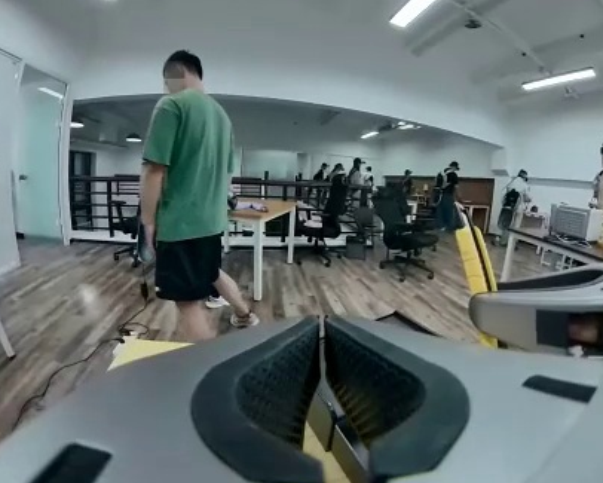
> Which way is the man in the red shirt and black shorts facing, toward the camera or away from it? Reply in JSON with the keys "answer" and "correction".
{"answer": "mostly away from the camera", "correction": "his shirt is green, not red"}
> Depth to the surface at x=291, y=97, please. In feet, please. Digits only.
9.2
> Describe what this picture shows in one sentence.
A gripper's dark jaws are in the foreground of a bright office-like room with wood-look flooring, where a man in a green shirt stands near desks and black office chairs while other people are in the background.
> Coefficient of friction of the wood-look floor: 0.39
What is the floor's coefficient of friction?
0.39
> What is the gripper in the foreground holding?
Nothing, it's empty.
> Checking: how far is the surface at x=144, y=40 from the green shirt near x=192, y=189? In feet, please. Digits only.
11.4
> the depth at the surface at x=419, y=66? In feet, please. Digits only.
9.6
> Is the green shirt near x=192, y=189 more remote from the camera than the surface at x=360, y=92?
no
